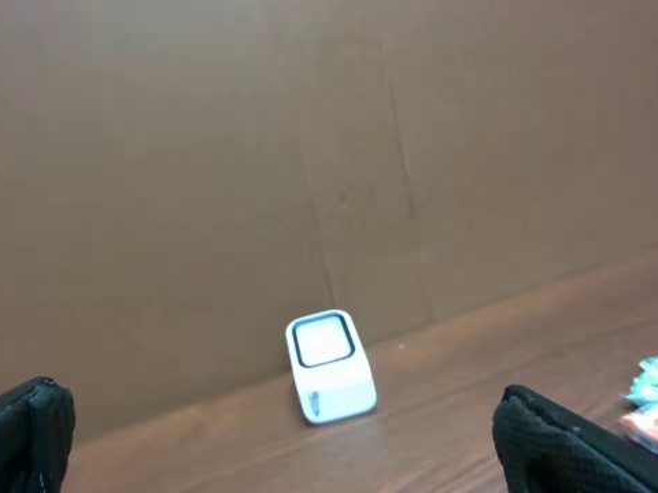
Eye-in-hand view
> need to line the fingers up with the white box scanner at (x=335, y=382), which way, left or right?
right
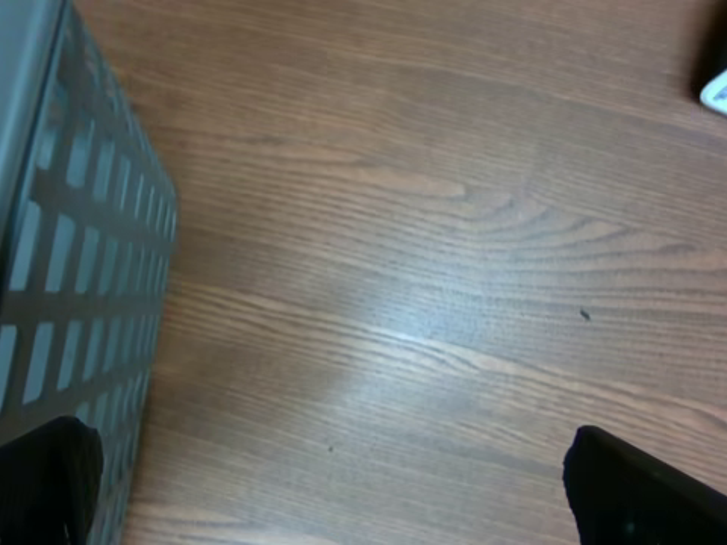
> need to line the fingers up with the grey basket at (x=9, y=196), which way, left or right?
left
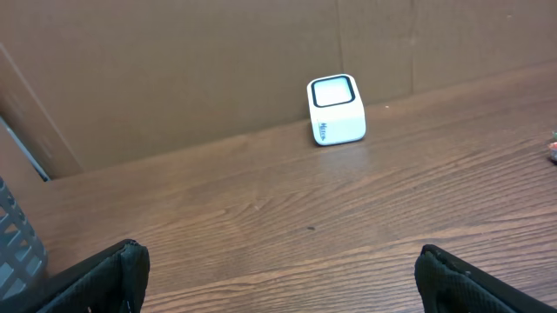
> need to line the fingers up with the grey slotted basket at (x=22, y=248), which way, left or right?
left
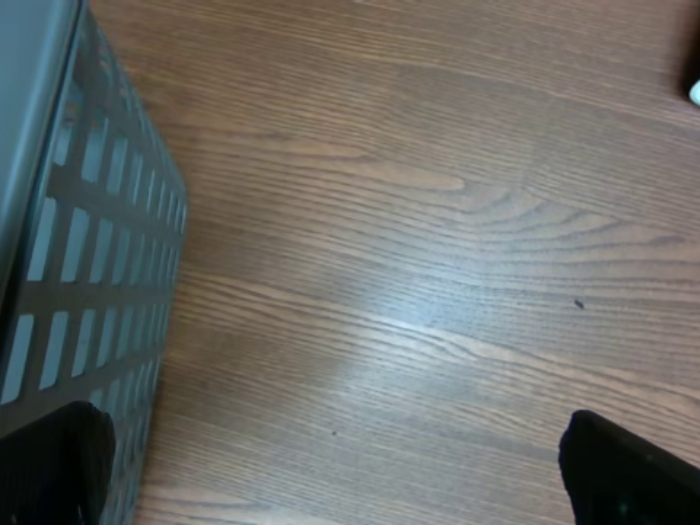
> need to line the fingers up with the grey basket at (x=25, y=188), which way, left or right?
left
